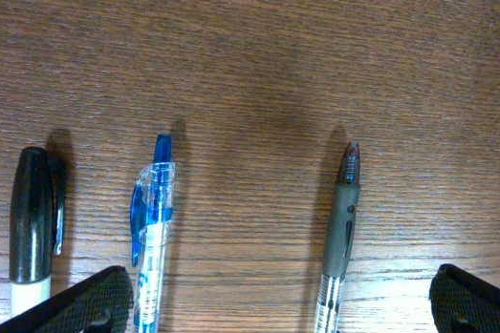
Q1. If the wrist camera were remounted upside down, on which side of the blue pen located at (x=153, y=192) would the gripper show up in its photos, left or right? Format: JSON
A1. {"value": "left"}

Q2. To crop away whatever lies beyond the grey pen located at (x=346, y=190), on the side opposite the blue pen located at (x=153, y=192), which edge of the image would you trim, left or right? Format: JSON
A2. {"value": "right"}

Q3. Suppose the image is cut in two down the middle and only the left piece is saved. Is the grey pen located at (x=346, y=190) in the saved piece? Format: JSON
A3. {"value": "no"}

